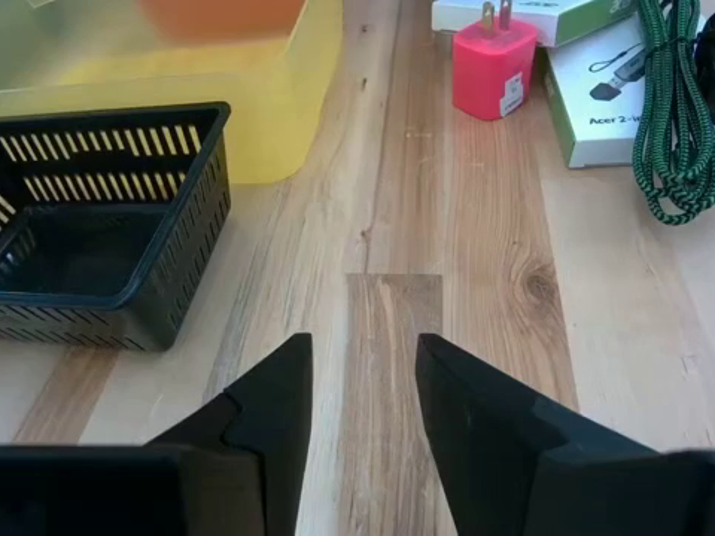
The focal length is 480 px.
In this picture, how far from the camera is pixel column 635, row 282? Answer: about 7.5 in
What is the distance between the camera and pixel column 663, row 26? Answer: about 9.6 in
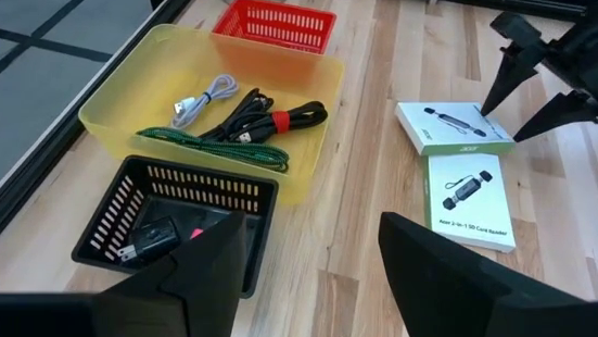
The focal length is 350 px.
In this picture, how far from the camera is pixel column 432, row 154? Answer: about 16.2 in
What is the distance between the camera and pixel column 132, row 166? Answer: about 13.3 in
